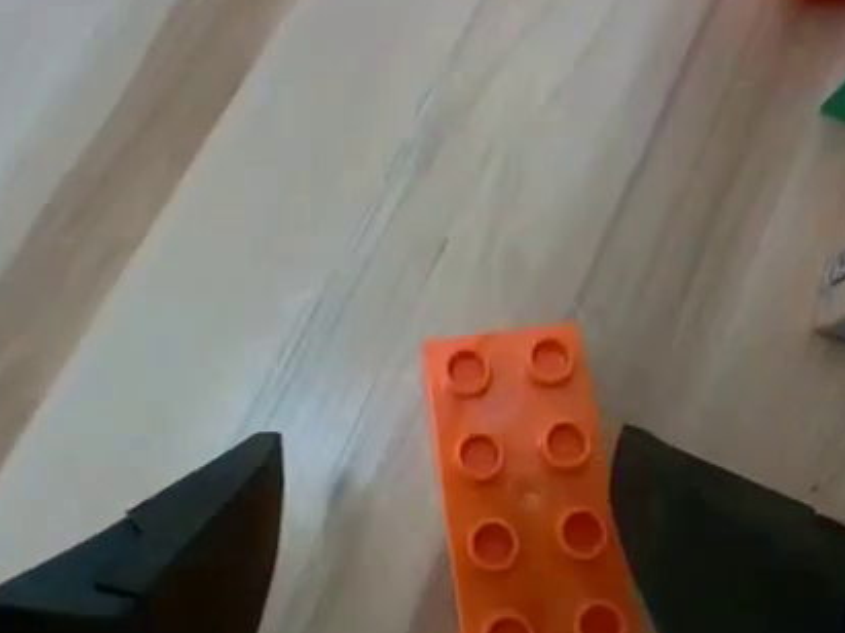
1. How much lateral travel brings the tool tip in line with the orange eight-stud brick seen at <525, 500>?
Right 1.6 cm.
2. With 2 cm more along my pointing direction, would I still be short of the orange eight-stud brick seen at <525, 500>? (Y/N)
N.
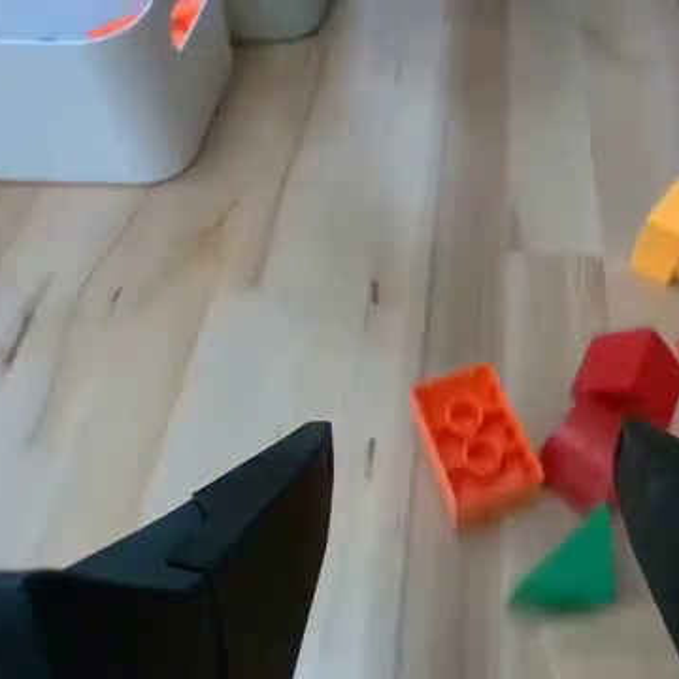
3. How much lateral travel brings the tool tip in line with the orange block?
Right 1.1 cm.
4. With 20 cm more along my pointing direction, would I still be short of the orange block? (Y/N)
N.
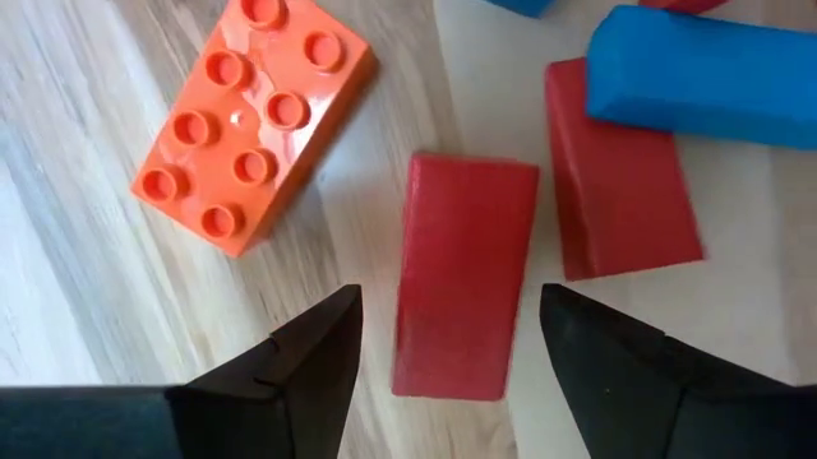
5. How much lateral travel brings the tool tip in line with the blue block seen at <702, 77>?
Right 5.4 cm.
